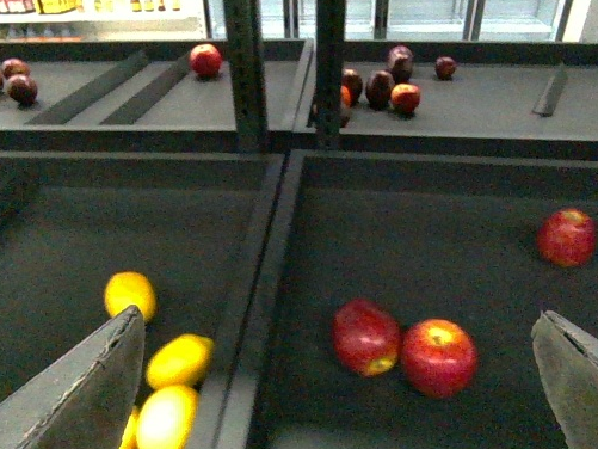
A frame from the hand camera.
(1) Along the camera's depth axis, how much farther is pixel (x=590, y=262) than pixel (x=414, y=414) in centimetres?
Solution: 21.0cm
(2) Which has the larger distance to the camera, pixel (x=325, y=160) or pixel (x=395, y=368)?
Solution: pixel (x=325, y=160)
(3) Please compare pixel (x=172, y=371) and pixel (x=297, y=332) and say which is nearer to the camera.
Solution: pixel (x=172, y=371)
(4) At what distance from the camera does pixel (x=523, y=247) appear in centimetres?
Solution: 77.5cm
